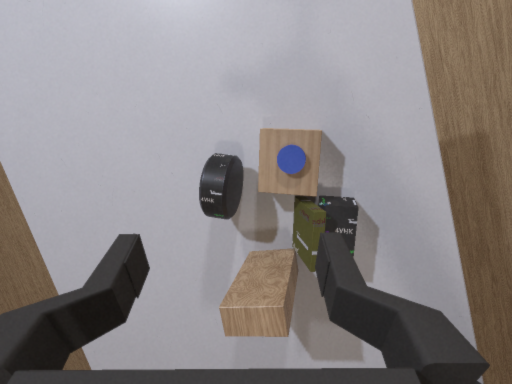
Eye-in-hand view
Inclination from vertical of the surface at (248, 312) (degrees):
89°
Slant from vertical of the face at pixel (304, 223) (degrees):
22°
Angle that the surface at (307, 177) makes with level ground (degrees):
0°
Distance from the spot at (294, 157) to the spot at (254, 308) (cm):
17.3 cm
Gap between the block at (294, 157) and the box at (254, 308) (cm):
9.1 cm
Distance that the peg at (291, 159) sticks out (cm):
0.9 cm
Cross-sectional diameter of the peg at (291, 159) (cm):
3.4 cm
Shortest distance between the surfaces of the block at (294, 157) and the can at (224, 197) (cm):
2.8 cm
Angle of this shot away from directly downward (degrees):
18°
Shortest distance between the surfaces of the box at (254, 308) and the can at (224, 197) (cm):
6.8 cm
